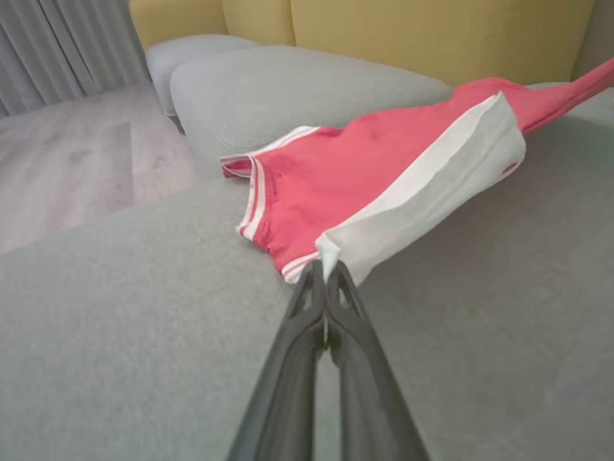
The camera sees the point at (80, 116) at a depth of 228.4 centimetres.
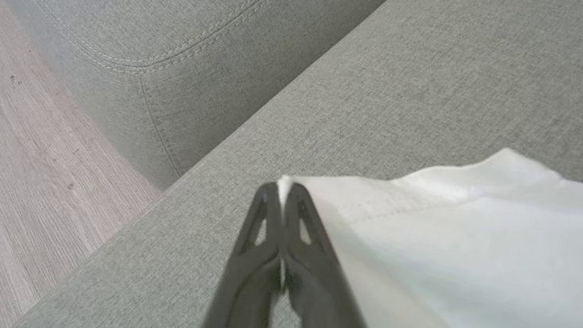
The camera sees the point at (182, 93) at a depth of 30.5 centimetres.
